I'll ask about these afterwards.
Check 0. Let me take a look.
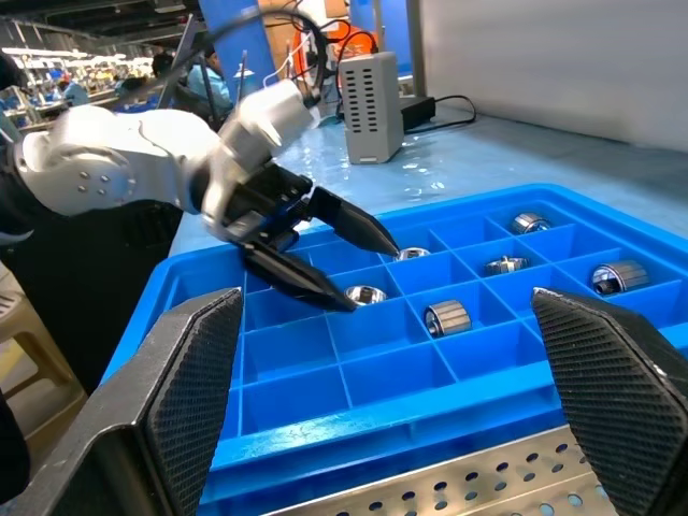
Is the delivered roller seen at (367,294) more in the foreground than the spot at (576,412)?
no
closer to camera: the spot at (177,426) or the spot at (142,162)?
the spot at (177,426)
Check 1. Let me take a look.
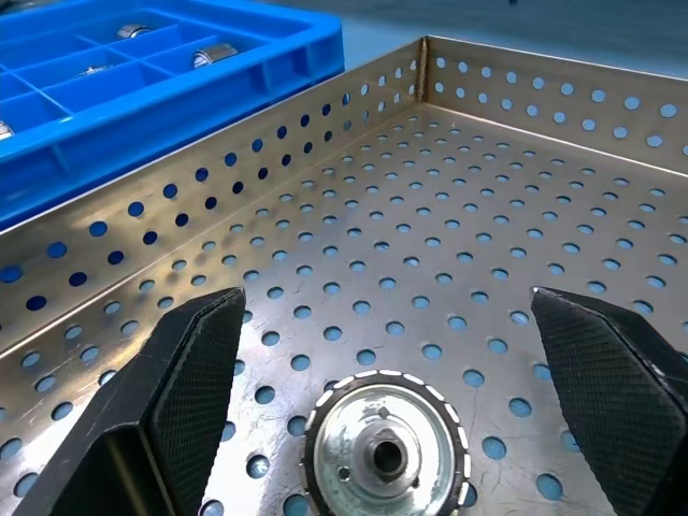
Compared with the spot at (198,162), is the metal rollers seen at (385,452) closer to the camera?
yes
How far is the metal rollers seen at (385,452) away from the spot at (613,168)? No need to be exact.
7 inches
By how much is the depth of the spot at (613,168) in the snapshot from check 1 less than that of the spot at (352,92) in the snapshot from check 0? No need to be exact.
20 inches
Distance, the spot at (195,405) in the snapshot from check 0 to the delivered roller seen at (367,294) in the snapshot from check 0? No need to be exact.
10 inches
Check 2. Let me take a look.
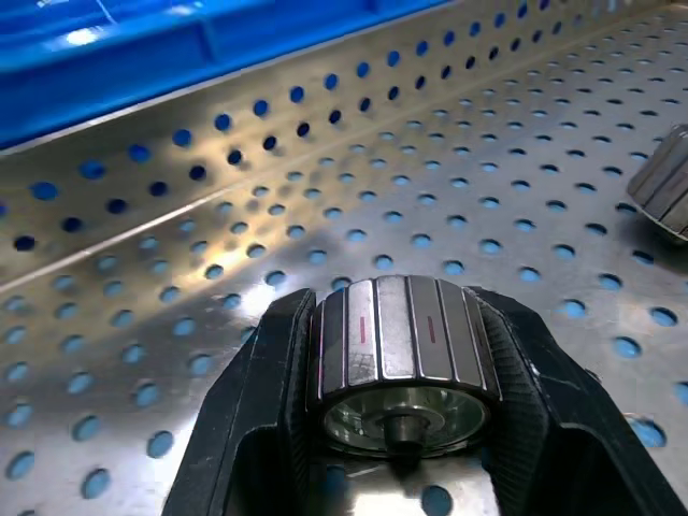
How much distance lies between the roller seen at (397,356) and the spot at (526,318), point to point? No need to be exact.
1 inch
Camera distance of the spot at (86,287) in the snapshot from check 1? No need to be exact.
6 inches
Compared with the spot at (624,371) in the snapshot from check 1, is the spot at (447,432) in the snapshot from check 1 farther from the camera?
yes
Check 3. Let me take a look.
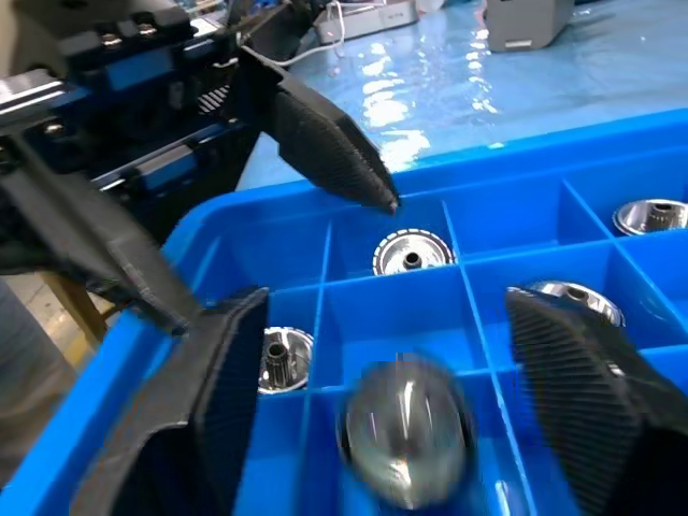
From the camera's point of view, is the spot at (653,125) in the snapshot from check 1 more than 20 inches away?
no
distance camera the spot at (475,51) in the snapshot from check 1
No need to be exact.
9 inches
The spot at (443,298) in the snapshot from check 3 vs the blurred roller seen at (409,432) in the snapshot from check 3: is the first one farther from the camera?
yes
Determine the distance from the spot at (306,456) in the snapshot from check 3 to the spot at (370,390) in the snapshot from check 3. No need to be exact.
1 inch
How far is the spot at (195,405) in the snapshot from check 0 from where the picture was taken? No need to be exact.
3 inches
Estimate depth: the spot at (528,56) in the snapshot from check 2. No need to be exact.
9 inches
